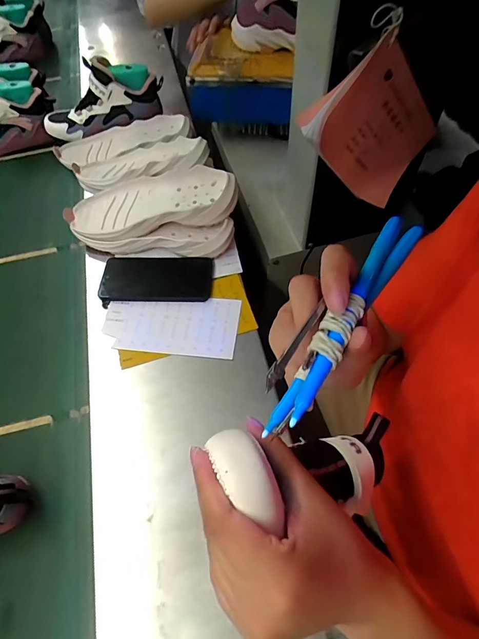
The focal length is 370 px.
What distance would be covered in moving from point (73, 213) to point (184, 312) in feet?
0.817

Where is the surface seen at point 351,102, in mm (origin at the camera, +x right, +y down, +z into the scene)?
(123, -238, 406)

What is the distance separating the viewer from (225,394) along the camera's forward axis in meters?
0.469

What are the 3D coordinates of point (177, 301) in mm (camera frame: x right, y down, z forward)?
(-92, -27, 545)

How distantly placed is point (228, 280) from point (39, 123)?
0.546 m

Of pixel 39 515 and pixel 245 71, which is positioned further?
pixel 245 71

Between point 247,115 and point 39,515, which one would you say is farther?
point 247,115

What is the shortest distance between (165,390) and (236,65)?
1.919 feet

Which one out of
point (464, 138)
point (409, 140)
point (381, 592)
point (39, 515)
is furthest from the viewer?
point (464, 138)

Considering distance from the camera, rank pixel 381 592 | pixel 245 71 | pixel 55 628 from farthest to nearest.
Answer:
pixel 245 71 → pixel 55 628 → pixel 381 592

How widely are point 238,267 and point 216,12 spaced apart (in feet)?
1.620

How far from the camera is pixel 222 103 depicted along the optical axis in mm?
772

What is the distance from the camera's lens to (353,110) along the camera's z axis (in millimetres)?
415

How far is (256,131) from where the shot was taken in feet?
2.565

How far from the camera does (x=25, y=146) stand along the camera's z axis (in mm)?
775

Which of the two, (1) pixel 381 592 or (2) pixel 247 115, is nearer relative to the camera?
(1) pixel 381 592

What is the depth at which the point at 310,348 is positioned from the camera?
0.635 feet

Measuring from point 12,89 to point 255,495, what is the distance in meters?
0.847

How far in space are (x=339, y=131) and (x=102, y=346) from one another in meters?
0.411

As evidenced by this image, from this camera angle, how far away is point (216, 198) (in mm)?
552

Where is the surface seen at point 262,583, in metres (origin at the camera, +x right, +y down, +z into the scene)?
(0.011, 0.124, 0.173)

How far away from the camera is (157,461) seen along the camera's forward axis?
1.412 feet

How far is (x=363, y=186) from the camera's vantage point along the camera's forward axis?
49.4 centimetres
